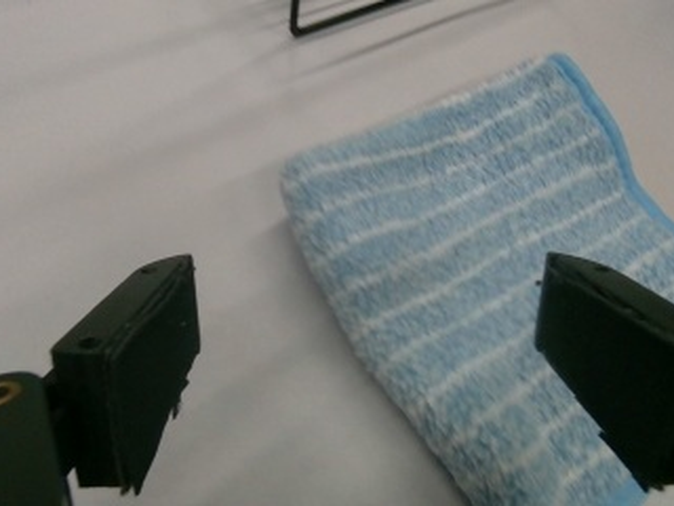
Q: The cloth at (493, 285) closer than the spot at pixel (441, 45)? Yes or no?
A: yes
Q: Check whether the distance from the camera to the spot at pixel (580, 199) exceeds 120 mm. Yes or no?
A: yes
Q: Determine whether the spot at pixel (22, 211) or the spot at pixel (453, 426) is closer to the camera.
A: spot at pixel (453, 426)
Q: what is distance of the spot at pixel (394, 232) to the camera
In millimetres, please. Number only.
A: 168
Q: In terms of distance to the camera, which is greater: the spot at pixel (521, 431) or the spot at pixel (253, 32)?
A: spot at pixel (253, 32)
